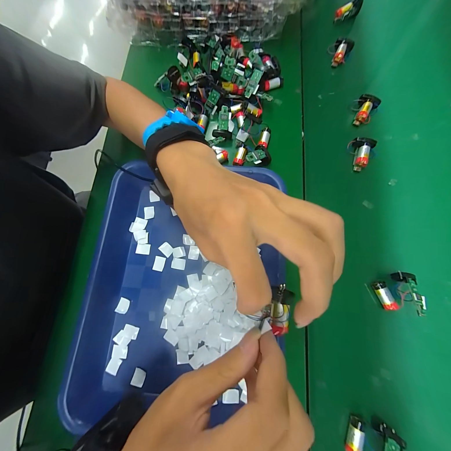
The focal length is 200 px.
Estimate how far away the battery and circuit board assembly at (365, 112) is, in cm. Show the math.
Opposite edges: (372, 94), (353, 125)
Actual span ≈ 6.2 cm
Span in pixels = √((372 − 353)² + (125 − 94)²) = 36 px
Depth = focal length × actual span / span in pixels = 200 × 6.2 / 36 = 34.4 cm
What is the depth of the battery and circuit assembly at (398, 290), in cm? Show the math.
Opposite edges: (375, 296), (425, 296)
Actual span ≈ 6.5 cm
Span in pixels = 425 − 375 = 50 px
Depth = focal length × actual span / span in pixels = 200 × 6.5 / 50 = 26.0 cm
